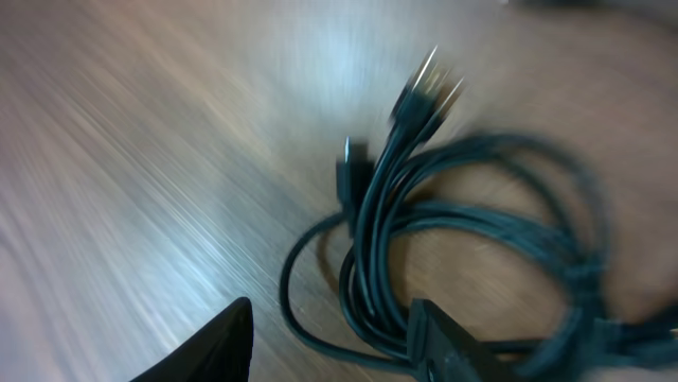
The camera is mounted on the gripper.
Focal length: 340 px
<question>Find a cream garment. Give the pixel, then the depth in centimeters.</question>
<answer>I don't see the cream garment anywhere in the frame.</answer>
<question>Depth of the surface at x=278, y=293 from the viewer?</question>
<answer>That's 22.0 cm.</answer>
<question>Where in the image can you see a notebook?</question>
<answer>No notebook in view, so I can't say.</answer>
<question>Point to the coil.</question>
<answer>x=381, y=243</answer>
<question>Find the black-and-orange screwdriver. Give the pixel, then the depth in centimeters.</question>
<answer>I can't spot any black-and-orange screwdriver.</answer>
